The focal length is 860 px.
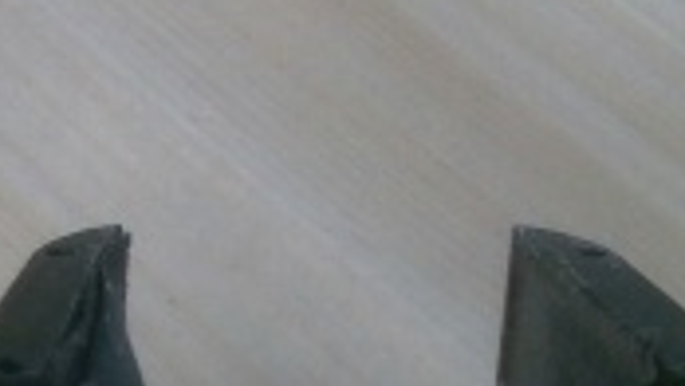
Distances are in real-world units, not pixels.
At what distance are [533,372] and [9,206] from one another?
0.101 m

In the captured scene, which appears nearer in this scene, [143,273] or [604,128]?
[143,273]

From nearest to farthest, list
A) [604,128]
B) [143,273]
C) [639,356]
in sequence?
[639,356] → [143,273] → [604,128]

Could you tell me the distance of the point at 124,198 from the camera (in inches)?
6.15

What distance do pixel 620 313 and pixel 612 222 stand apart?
91mm

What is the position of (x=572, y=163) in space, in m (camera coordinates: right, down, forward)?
(0.044, -0.005, 0.173)

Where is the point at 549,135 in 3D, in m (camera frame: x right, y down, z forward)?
(0.040, -0.011, 0.174)

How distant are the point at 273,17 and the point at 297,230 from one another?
46 mm

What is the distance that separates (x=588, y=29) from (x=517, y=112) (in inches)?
1.01

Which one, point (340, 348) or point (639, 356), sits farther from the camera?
point (340, 348)

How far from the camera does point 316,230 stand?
16.0 centimetres

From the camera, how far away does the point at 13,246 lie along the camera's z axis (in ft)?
0.492

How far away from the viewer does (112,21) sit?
16.9 cm

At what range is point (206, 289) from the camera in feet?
0.501

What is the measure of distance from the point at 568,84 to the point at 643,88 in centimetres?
1.5

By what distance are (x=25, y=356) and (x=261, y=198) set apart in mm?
91

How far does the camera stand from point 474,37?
0.591ft

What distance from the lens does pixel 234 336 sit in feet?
0.493

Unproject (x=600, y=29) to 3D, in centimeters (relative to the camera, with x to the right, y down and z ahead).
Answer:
(5.2, -3.3, 18.5)

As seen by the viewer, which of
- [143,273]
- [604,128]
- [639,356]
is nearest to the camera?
[639,356]

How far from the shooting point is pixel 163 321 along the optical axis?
0.149m

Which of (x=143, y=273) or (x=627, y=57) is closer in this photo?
(x=143, y=273)

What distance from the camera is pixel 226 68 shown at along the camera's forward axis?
16.9 centimetres
